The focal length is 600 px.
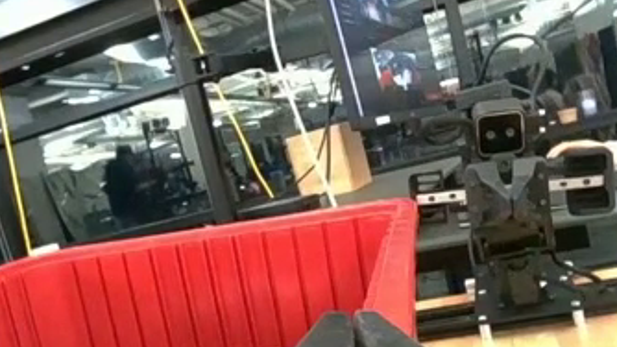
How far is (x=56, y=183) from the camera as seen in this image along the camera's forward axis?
4.386 metres

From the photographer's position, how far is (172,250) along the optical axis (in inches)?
25.18

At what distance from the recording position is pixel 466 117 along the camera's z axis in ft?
2.159

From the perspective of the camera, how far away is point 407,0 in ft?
4.699

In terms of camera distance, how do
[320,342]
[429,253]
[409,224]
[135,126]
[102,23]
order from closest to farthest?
[320,342] → [409,224] → [429,253] → [102,23] → [135,126]

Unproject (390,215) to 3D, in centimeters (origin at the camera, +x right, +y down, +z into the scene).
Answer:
(8.0, 4.1, 58.6)

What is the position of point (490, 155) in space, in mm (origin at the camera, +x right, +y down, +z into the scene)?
(188, -17, 629)

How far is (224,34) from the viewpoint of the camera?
3441mm

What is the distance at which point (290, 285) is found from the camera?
618 millimetres

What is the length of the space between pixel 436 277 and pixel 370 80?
377mm

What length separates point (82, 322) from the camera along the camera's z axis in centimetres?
66.7

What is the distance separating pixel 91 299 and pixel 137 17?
3.225m

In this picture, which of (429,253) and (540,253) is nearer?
(540,253)

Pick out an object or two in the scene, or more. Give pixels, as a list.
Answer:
- windows [159, 135]

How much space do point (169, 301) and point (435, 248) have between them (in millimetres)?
556

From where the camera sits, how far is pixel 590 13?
3.606 meters

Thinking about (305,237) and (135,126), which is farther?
(135,126)

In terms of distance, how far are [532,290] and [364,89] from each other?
1.587 ft
